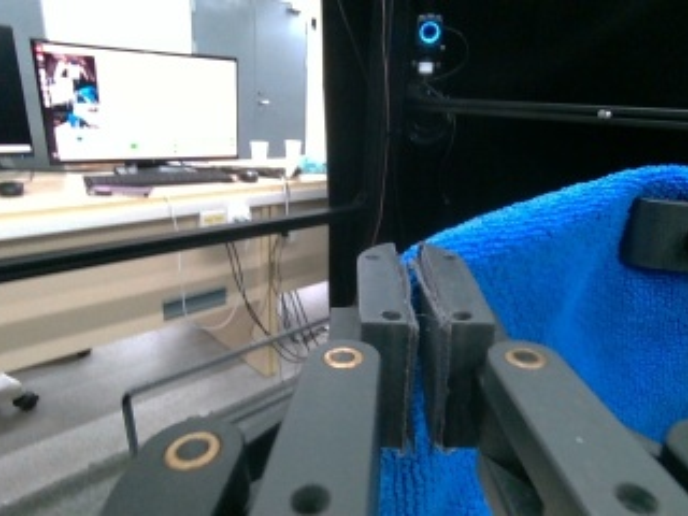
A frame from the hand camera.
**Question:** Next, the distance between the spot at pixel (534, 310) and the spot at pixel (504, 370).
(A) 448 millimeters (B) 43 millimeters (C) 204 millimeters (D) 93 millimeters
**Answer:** D

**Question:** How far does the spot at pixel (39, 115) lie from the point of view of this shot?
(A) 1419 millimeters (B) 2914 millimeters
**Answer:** A

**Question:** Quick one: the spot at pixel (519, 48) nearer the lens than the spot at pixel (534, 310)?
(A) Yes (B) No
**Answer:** B

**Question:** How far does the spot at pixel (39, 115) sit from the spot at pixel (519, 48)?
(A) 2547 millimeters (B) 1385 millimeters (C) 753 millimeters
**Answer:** B

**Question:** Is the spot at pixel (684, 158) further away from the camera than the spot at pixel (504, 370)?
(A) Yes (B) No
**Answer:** A

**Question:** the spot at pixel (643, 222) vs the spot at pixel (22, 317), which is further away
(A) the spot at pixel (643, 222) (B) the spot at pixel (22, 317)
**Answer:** B

